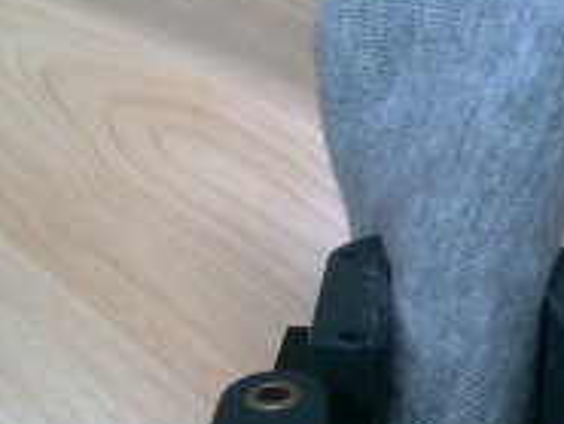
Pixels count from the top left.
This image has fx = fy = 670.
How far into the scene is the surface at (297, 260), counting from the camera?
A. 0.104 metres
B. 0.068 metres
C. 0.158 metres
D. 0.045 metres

C.

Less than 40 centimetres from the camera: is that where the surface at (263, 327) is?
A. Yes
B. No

A.

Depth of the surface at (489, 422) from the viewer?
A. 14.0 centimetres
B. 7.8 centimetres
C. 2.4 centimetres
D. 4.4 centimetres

B.

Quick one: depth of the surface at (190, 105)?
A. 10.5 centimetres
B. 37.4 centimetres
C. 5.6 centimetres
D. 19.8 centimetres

D.

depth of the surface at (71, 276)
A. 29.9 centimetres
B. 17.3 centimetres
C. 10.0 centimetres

B.

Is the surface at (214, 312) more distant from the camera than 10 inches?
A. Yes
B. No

B.

